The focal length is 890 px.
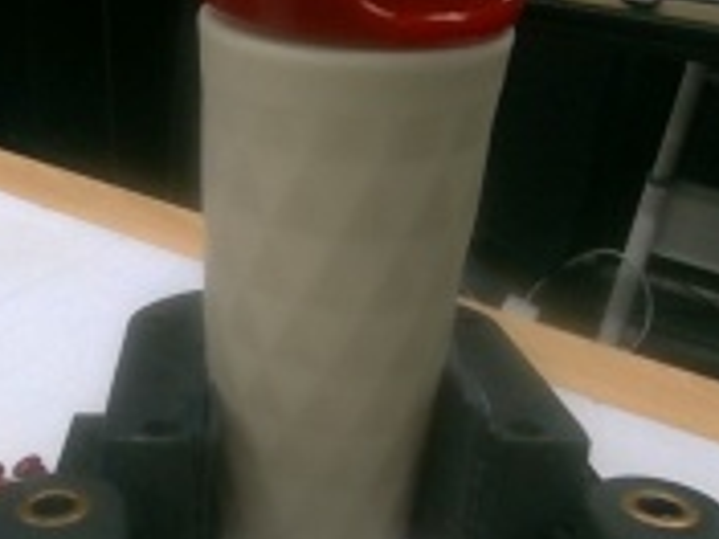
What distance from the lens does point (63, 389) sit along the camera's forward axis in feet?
1.424

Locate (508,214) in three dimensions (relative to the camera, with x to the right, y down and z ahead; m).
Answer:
(0.309, -0.113, 1.984)

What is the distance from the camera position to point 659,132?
5.746 feet

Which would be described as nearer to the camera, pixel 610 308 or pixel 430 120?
pixel 430 120

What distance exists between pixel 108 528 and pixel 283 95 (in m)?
0.035

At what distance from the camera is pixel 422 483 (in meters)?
0.091

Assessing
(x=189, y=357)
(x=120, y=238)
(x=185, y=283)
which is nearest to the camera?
(x=189, y=357)

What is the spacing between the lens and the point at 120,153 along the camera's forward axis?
1.747 m

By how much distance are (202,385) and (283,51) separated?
33 millimetres

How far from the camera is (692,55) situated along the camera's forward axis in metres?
1.115

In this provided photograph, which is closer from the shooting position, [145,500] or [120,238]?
[145,500]

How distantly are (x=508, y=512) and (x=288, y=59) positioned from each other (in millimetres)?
42

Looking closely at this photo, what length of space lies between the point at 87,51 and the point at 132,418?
170.0 centimetres

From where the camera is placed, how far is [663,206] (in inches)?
66.93

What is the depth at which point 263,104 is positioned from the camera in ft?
0.223

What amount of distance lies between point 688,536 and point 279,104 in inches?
1.77

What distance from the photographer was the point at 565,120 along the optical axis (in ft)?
5.981

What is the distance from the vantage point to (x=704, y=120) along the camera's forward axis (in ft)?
5.472

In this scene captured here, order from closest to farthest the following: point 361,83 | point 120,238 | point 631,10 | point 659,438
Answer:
point 361,83
point 659,438
point 120,238
point 631,10

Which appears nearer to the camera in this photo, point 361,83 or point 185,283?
point 361,83

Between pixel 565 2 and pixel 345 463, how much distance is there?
3.902 feet

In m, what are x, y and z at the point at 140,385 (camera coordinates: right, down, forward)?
(-0.021, 0.011, 0.082)

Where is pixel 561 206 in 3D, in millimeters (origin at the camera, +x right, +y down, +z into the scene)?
(396, -122, 1877)
